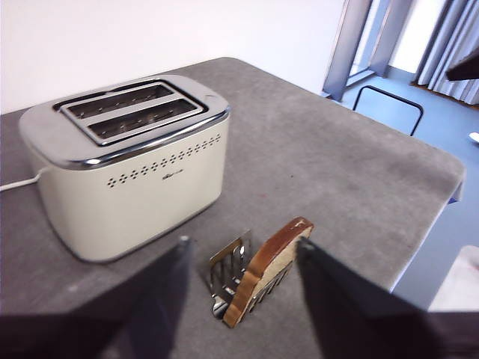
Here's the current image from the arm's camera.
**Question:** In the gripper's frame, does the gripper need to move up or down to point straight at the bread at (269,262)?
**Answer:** Down.

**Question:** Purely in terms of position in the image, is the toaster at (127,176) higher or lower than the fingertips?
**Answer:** Higher.

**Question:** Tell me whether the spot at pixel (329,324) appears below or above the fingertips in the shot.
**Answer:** Below.

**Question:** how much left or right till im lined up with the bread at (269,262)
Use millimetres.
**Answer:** 24 mm to the right.

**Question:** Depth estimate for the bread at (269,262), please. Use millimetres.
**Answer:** Approximately 339 mm.

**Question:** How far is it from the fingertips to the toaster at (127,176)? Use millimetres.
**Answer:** Approximately 288 mm.

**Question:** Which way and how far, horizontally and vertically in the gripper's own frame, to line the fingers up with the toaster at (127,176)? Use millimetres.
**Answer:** 133 mm to the left, 59 mm down.

